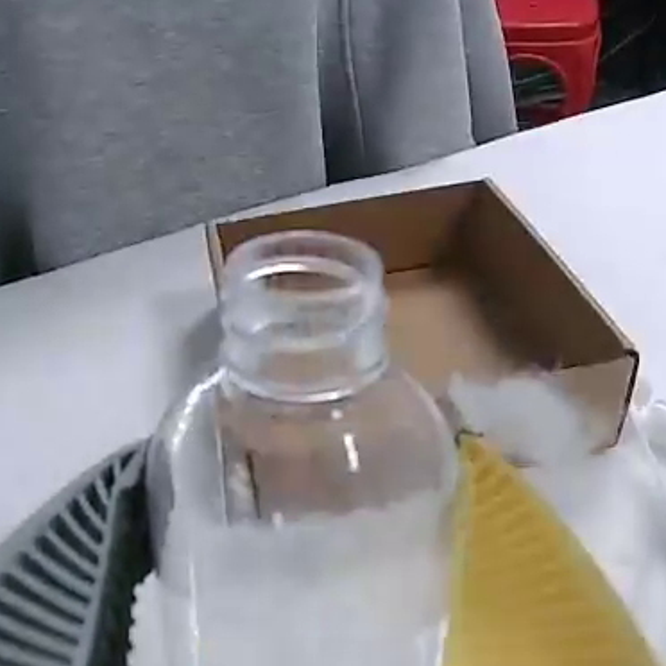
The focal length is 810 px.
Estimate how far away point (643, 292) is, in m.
0.45
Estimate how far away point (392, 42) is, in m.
0.51
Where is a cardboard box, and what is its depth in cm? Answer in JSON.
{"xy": [487, 305], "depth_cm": 45.5}
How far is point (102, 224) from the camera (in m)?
0.50
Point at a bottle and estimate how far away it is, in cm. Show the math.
Location: (305, 466)
Edge pixels: (149, 491), (453, 491)
Apparent size = 453 − 149 = 304 px
Actual size ≈ 4.4 cm
Distance from the camera = focal length × actual size / apparent size = 810 × 4.4 / 304 = 11.7 cm
